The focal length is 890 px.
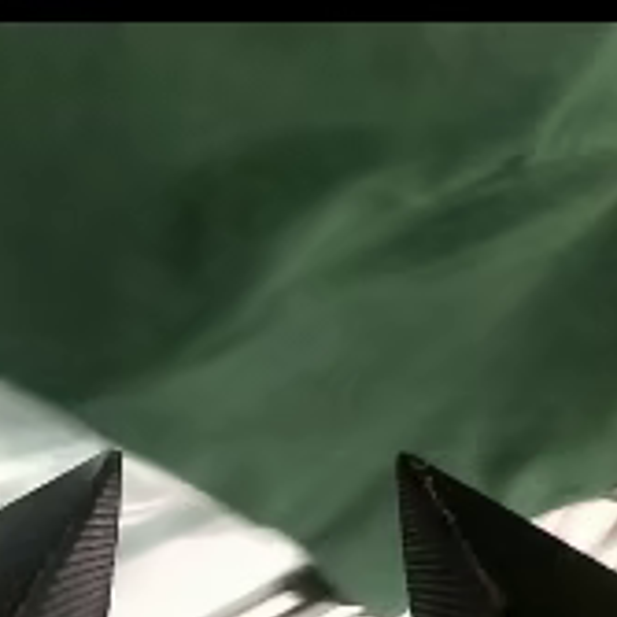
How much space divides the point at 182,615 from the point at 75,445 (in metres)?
0.095

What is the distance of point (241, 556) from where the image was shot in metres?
0.247

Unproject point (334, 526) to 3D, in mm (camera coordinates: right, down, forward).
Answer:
(8, 67, 272)

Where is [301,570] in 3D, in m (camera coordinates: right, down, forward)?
(-0.002, 0.083, 0.279)

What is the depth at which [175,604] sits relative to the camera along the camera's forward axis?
24.0cm

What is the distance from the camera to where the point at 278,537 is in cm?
25.4

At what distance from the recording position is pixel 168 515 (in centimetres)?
21.0

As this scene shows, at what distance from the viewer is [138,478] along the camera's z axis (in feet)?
0.636

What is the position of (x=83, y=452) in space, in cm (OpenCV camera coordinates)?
(-4.6, 2.9, 17.7)

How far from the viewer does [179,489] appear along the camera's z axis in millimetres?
206

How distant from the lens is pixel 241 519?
0.765 feet

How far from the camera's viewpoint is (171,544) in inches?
8.63

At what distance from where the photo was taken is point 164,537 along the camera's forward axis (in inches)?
8.47

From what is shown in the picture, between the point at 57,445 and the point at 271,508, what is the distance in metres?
0.085
